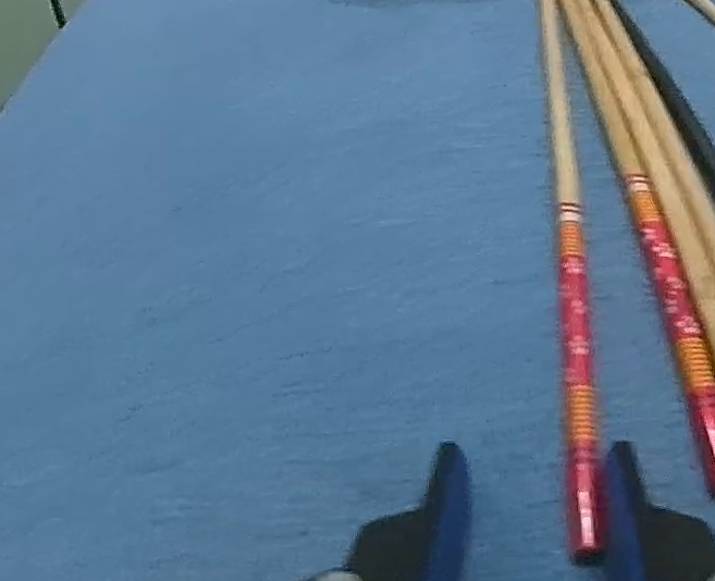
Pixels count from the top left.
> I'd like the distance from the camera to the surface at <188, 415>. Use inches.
5.8
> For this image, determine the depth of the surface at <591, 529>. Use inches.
4.3
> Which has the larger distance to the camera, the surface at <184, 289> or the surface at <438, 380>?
surface at <184, 289>
